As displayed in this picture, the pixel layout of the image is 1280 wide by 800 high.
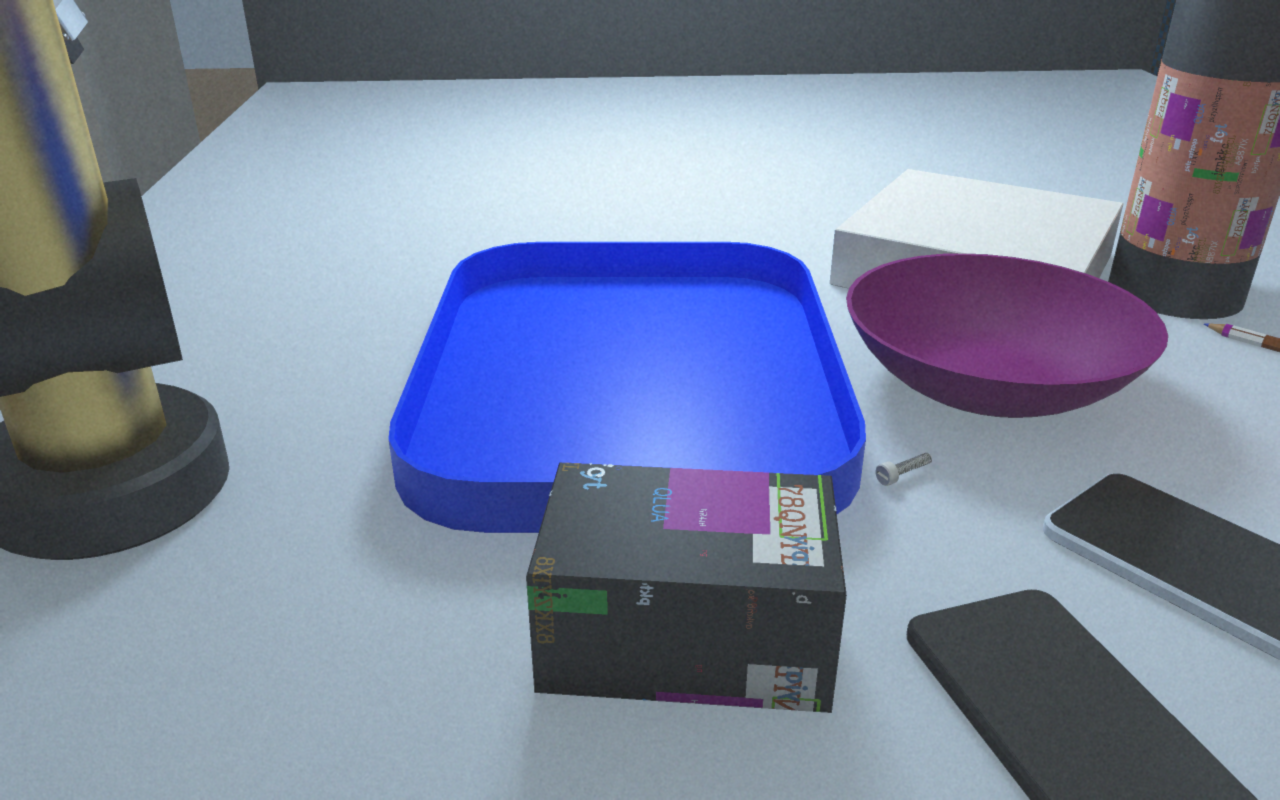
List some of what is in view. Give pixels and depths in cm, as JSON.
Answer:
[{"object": "bolt", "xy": [893, 471], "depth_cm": 51.4}, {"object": "bowl", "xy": [1004, 332], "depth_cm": 65.1}]

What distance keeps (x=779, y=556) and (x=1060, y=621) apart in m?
0.133

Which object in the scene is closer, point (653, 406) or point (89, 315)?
point (89, 315)

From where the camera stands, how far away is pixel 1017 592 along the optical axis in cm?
43.6

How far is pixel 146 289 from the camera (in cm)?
43.9

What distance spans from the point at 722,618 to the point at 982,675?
0.354ft

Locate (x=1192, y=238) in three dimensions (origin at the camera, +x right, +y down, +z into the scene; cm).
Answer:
(35.7, -10.4, 66.5)

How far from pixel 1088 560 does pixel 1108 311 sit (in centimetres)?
21.1

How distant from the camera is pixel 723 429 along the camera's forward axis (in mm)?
561

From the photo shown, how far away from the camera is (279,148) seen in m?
1.038

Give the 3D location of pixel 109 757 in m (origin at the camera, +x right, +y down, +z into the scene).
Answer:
(-0.191, 0.129, 0.371)

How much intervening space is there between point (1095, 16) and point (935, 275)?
85.9cm

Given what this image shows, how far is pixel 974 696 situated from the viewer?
0.385 m

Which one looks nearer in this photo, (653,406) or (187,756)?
(187,756)

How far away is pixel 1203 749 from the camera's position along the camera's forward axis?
36.3 centimetres

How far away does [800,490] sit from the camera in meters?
0.414

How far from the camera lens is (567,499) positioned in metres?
0.408

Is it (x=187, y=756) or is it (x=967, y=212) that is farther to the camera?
(x=967, y=212)
